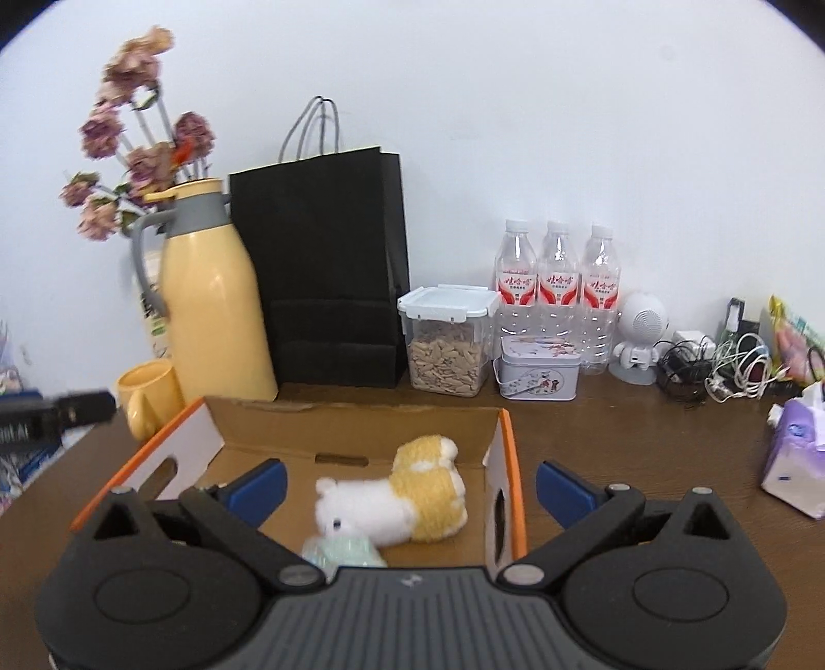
Width-wise, the box at (445, 322) comes in at 118 mm.
Between the plush toy at (419, 505) and the box at (445, 322), the distance is 260 mm.
The distance between the camera and the plush toy at (419, 505) comes out to 267 mm.
